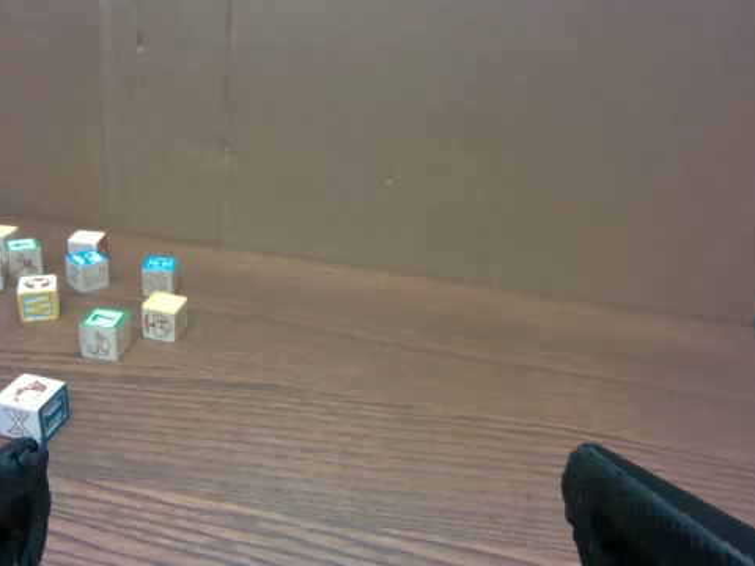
left/right shift for the cream cube near <162, 313> (mm; use signs: + is right): -137
jaw tips to the cream cube near <162, 313> forward along the approach axis (mm): 311
